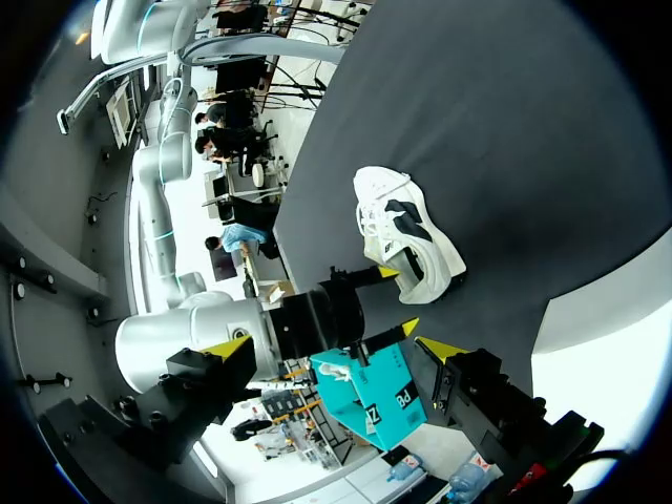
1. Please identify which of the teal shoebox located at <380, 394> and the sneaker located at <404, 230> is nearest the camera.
The sneaker is the nearer one.
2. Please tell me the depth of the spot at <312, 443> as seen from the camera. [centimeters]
Its depth is about 239.6 centimeters.
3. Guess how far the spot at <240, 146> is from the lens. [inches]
Around 113.8 inches.
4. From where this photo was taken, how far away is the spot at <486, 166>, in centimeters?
That's 24.6 centimeters.
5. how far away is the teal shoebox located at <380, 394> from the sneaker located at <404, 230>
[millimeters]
Roughly 393 millimeters.
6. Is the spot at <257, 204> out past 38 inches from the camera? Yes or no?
yes
